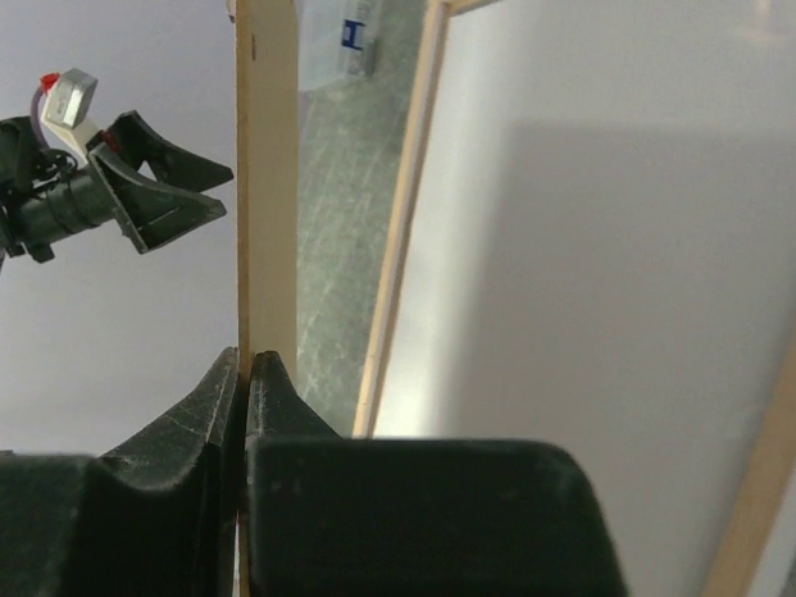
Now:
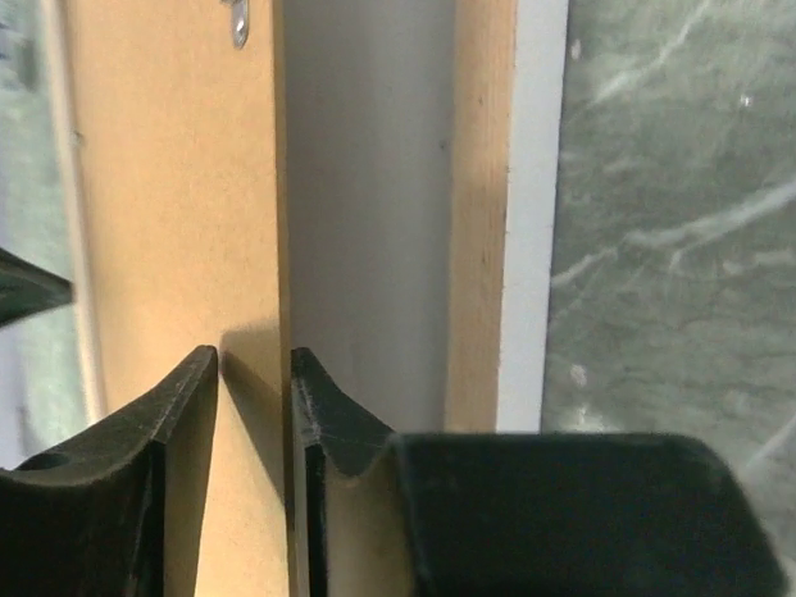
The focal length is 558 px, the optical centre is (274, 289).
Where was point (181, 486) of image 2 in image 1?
on the gripper
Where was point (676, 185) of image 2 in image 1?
out of view
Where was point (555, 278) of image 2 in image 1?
out of view
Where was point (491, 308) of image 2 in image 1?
out of view
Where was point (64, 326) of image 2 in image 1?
[345, 266]
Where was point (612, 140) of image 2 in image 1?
out of view
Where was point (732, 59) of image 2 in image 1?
out of view
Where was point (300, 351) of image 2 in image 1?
on the gripper
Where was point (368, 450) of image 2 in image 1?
on the gripper
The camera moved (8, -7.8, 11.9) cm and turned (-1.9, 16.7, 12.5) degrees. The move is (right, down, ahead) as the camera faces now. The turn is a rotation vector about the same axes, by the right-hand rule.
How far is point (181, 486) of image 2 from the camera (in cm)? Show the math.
In image 1: it moves with the camera, so can't triangulate
Depth: about 9.6 cm
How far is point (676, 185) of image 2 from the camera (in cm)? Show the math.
In image 1: out of view, so can't triangulate
Depth: about 11.2 cm
